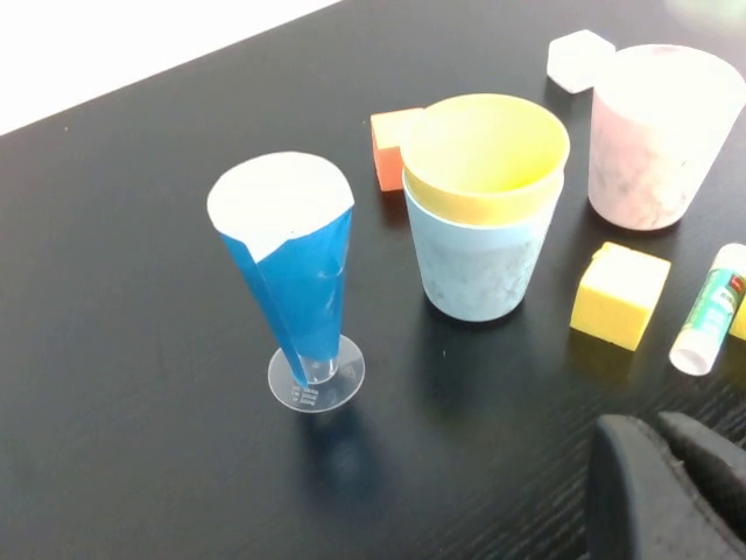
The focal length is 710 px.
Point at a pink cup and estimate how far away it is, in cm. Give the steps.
Location: (664, 130)
Edge pixels: (592, 100), (711, 165)
Span in the image = √((711 − 592)² + (165 − 100)²) = 136 px
True span ≈ 7.5 cm
Distance = focal length × true span / span in the image = 710 × 7.5 / 136 = 39.2 cm
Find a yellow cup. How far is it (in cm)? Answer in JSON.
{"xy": [484, 153], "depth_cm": 37.1}
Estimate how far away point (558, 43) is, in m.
0.543
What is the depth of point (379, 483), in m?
0.335
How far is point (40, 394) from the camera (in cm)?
38.4
